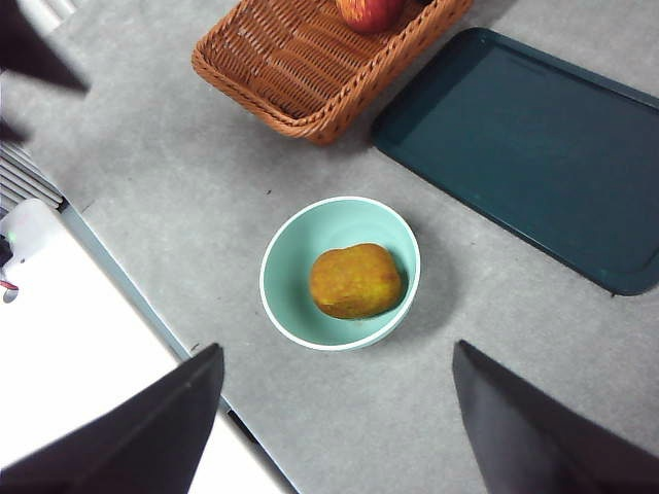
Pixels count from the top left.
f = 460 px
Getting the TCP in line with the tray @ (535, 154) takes 16 centimeters right and 0 centimeters up.
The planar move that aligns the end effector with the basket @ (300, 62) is 4 centimeters left and 7 centimeters up.
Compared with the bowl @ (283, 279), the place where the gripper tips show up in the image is lower.
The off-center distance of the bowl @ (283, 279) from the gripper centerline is 4 centimeters left.
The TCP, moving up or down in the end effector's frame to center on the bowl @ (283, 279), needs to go 9 centimeters down.
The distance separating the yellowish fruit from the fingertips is 22 centimeters.
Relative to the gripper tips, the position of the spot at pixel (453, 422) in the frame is lower.
